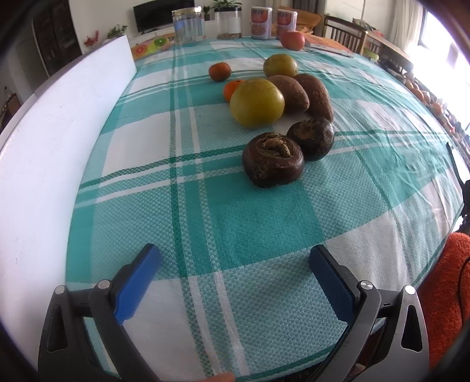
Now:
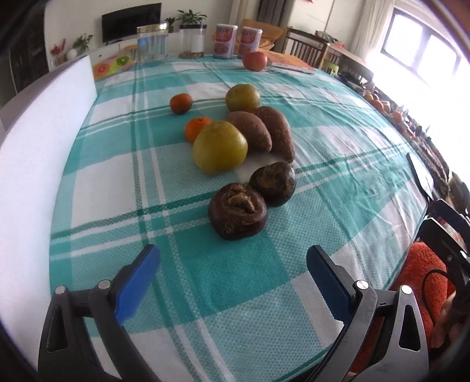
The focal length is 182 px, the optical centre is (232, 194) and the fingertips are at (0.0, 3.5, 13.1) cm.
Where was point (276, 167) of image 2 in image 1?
[313, 121]
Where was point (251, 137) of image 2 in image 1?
[288, 95]
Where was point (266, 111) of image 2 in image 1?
[304, 76]
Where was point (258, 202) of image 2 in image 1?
[295, 149]
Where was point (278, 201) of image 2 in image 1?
[316, 155]
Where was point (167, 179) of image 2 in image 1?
[203, 131]
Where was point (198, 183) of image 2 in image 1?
[235, 136]
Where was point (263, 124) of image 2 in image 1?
[300, 85]
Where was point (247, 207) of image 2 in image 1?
[281, 150]
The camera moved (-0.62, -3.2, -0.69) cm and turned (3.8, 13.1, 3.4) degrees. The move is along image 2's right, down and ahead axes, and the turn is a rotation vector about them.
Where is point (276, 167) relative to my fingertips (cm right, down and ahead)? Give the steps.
In image 1: (313, 121)
Lens distortion: too large to triangulate
Depth ≈ 15.8 cm
Right of the camera = (x − centre x) × depth / focal length = (276 − 232) × 15.8 / 182 = 3.8 cm
Down from the camera = (y − centre y) × depth / focal length = (167 − 194) × 15.8 / 182 = -2.3 cm
Offset = (right, down, depth) − fingertips = (3.8, -2.3, 15.8) − (0.0, 3.5, 13.1) = (3.8, -5.8, 2.7) cm
Would the fingertips close on that exact spot? no
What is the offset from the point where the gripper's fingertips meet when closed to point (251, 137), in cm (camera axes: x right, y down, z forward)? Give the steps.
In image 1: (288, 95)
Lens distortion: too large to triangulate
Depth ≈ 17.4 cm
Right of the camera ≈ 1.9 cm
Down from the camera ≈ -5.7 cm
Offset = (right, down, depth) − fingertips = (1.9, -5.7, 17.4) − (0.0, 3.5, 13.1) = (1.9, -9.2, 4.3) cm
Would the fingertips close on that exact spot? no
